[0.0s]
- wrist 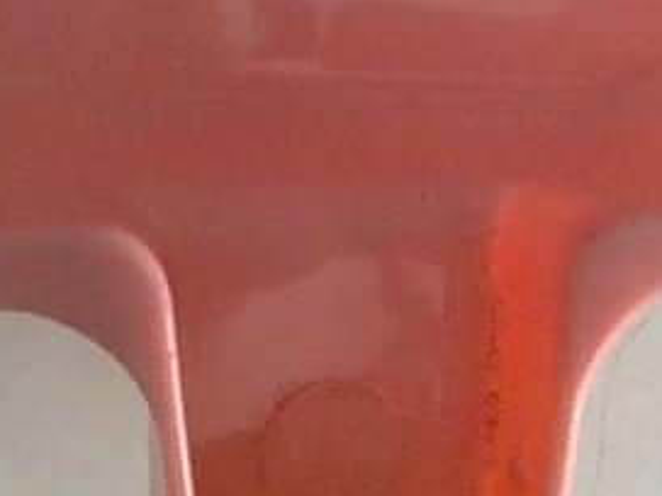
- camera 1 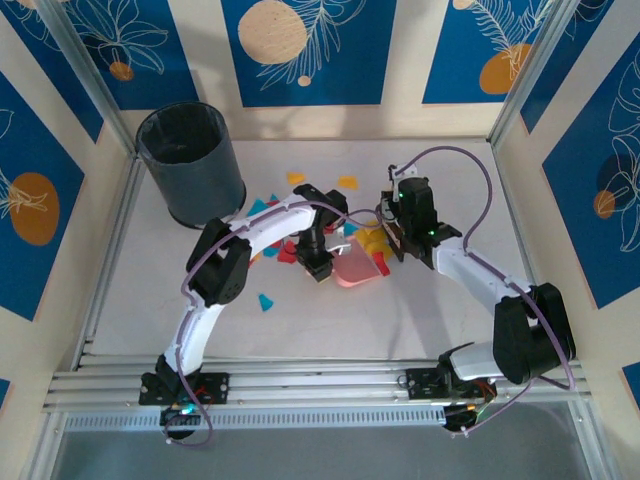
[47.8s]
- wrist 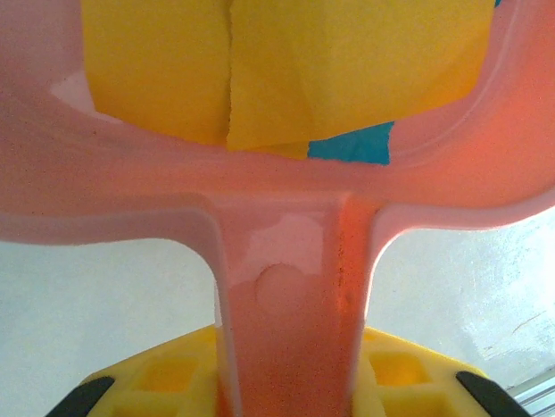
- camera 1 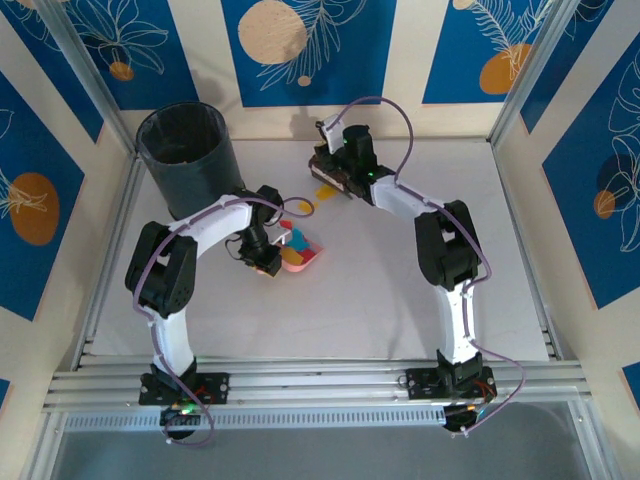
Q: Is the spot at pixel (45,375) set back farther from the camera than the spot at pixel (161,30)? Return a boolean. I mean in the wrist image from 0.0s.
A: True
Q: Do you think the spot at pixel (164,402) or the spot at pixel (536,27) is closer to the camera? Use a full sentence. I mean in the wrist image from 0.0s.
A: When the spot at pixel (164,402) and the spot at pixel (536,27) are compared by distance to the camera, the closer is the spot at pixel (164,402).
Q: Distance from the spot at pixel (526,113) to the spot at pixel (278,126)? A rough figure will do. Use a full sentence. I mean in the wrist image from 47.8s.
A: The vector from the spot at pixel (278,126) to the spot at pixel (526,113) has a length of 5 cm.
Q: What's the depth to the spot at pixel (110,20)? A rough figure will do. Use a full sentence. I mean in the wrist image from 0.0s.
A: From the lens, the spot at pixel (110,20) is about 8 cm away.
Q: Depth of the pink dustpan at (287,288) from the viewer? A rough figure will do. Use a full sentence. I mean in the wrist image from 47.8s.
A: In camera coordinates, the pink dustpan at (287,288) has a depth of 6 cm.
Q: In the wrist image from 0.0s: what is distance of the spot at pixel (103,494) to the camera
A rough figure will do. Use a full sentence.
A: Looking through the camera, the spot at pixel (103,494) is about 13 cm away.
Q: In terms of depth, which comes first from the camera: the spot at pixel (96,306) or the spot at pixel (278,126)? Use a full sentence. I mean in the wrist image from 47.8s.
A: Comparing the spot at pixel (96,306) and the spot at pixel (278,126), the smaller distance from the camera belongs to the spot at pixel (278,126).
